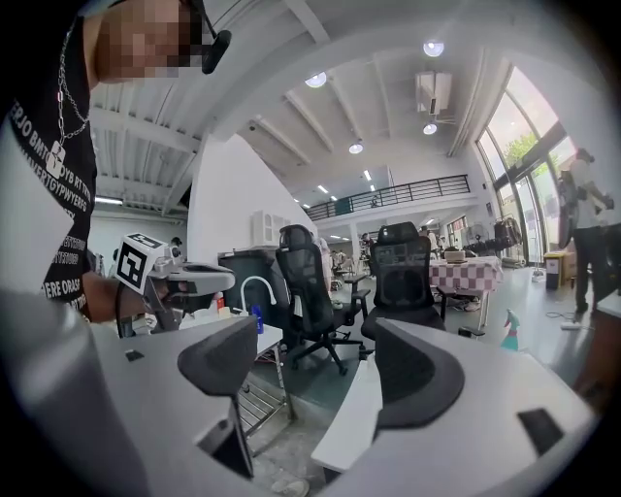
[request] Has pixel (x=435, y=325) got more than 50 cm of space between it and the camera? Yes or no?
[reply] yes
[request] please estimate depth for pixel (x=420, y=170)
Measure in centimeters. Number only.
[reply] 503.8
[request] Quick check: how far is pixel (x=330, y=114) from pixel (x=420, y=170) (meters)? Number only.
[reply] 4.438
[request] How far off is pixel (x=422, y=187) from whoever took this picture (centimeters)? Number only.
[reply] 505.5
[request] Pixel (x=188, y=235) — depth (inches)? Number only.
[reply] 46.2
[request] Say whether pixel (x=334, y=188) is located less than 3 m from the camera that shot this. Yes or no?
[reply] no
